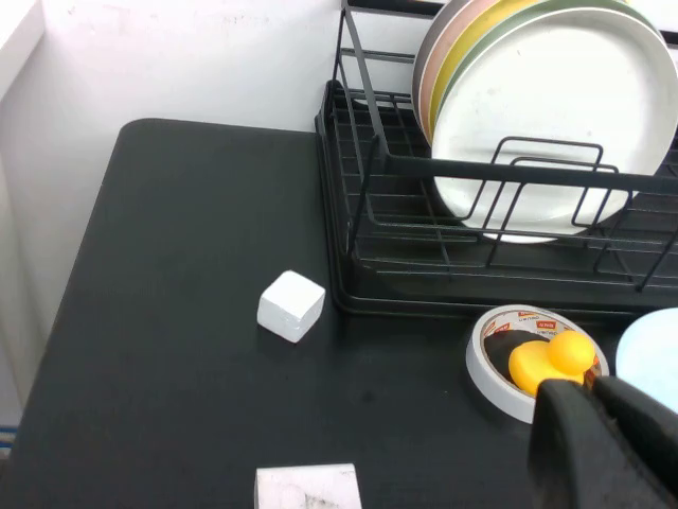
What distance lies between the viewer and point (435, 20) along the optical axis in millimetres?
557

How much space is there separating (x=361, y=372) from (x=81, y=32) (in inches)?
18.07

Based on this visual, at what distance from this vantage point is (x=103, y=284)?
18.94 inches

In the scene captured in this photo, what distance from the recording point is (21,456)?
36.6cm

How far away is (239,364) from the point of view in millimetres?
441

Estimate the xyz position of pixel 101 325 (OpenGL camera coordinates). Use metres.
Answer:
(-0.164, -0.043, -0.451)

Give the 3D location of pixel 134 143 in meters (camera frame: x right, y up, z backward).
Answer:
(-0.199, 0.118, -0.636)

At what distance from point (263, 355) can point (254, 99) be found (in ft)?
1.19

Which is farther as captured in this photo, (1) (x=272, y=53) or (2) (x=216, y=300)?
(1) (x=272, y=53)

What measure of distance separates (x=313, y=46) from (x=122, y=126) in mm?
214

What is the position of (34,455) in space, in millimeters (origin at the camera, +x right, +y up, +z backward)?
(-172, -110, -368)

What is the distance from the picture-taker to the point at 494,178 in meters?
0.43

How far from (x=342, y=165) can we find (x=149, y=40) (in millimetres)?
248

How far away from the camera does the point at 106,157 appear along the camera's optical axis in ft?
2.44

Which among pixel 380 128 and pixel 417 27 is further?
pixel 417 27

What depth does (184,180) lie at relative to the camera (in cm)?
59.8

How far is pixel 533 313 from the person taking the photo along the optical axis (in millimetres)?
497

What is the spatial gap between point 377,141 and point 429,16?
0.31 metres

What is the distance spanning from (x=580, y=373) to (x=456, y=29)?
0.935 ft

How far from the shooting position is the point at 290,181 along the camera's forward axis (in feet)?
2.05

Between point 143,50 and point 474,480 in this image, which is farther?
point 143,50
